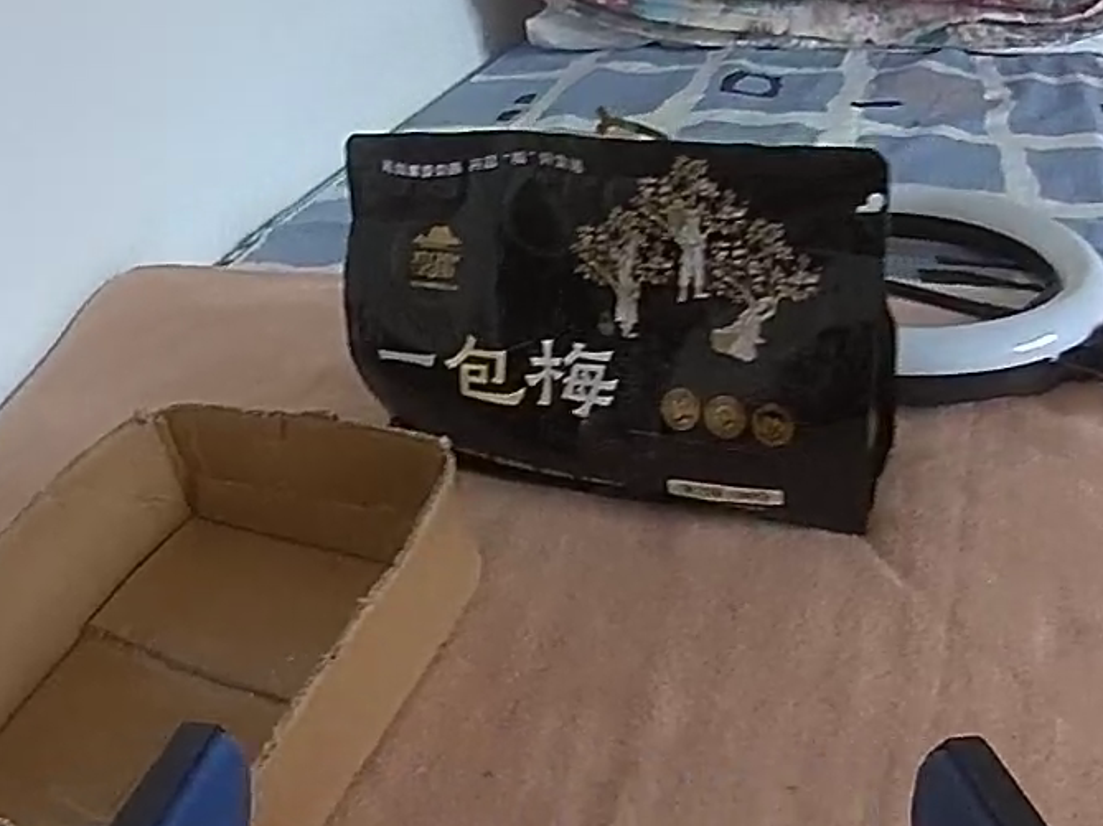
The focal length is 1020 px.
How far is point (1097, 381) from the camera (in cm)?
45.2
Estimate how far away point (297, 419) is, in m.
0.40
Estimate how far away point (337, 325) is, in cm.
58.9
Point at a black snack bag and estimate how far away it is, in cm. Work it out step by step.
Position in the image: (648, 315)
Opposite edges: (609, 490), (628, 138)
Size in the image = sqrt((628 - 609)**2 + (490 - 138)**2) = 353 px
Real size ~ 14.4 cm
Depth = focal length * real size / size in the image = 1020 * 14.4 / 353 = 41.6 cm
